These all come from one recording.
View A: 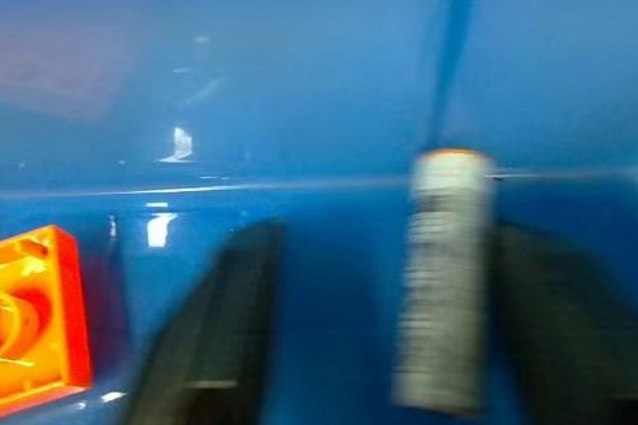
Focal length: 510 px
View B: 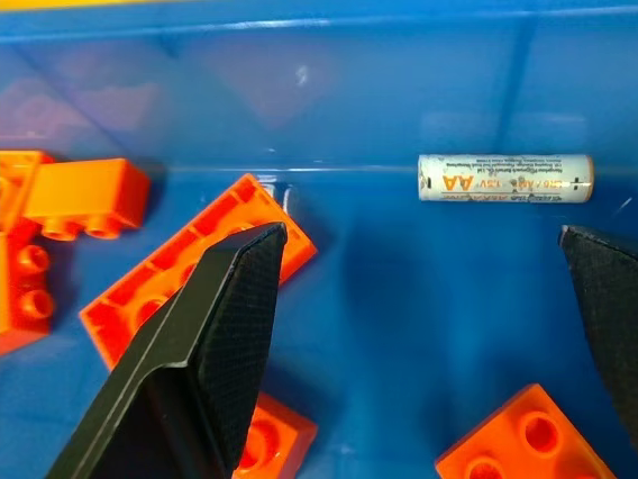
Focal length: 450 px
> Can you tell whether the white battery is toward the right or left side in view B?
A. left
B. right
B. right
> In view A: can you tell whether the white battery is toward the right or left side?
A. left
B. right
B. right
